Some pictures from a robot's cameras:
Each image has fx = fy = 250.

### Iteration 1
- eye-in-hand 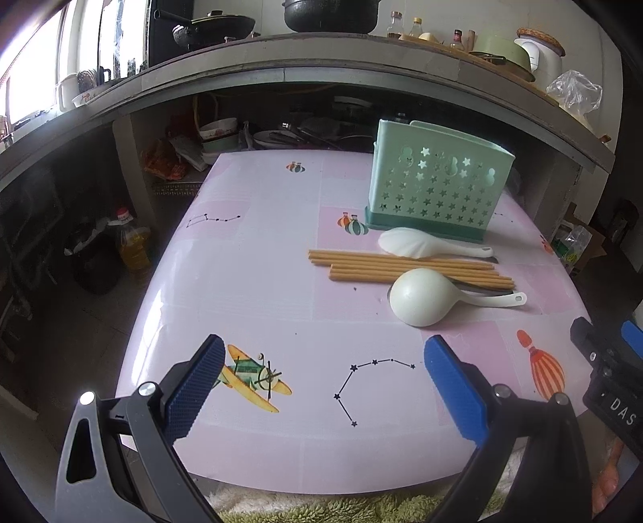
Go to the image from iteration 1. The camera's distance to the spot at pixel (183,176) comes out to 74.3 cm.
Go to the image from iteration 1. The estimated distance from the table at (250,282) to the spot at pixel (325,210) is 16.4 cm.

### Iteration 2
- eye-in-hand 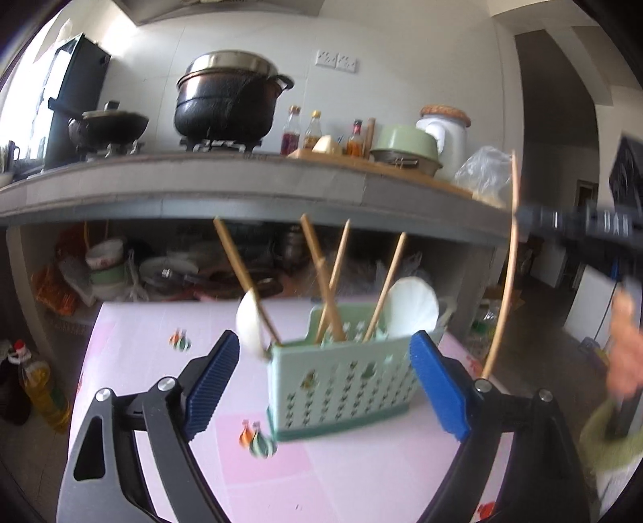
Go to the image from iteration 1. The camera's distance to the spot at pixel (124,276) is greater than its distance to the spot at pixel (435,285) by 64.7 cm.
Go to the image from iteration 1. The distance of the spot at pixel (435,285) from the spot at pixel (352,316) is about 8.1 cm.
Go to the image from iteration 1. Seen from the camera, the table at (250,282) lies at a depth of 24.0 cm.
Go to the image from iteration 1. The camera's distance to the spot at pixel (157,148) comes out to 69.1 cm.
